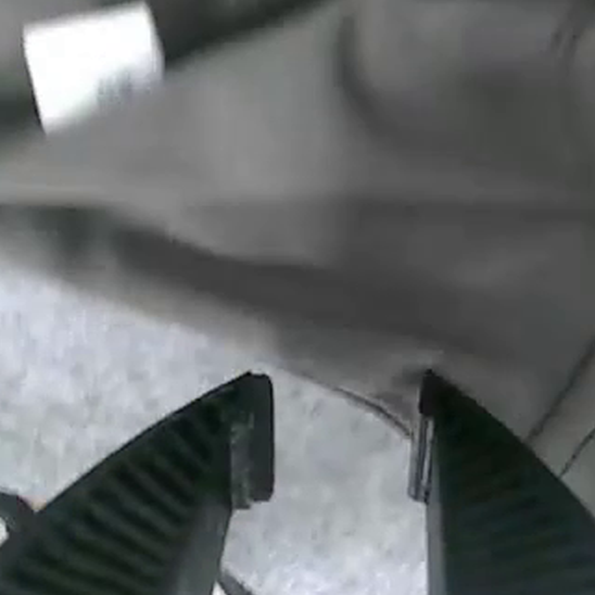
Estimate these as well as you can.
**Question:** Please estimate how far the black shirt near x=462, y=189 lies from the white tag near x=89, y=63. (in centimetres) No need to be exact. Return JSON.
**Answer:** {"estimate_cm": 6}

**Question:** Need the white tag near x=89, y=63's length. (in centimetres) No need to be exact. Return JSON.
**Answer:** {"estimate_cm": 2}

